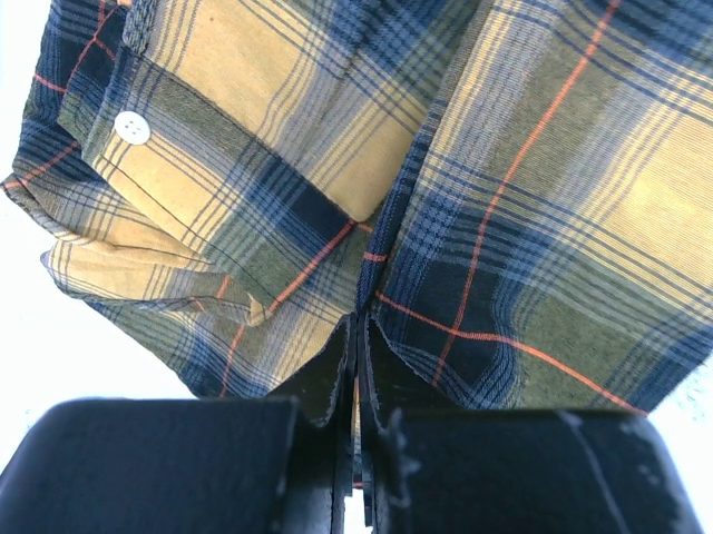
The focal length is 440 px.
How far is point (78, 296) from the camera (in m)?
0.217
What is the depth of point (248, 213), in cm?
17.2
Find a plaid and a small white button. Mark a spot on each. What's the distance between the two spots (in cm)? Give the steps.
Plaid: at (533, 266), depth ≈ 15.2 cm
Small white button: at (132, 128), depth ≈ 16.2 cm
Offset in the image plane ≈ 15.5 cm
Depth offset = 16.2 − 15.2 = 1.0 cm
Straight-line distance = √(offset in the image plane² + depth offset²) = √(15.5² + 1.0²) = 15.5 cm
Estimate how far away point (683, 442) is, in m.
0.157
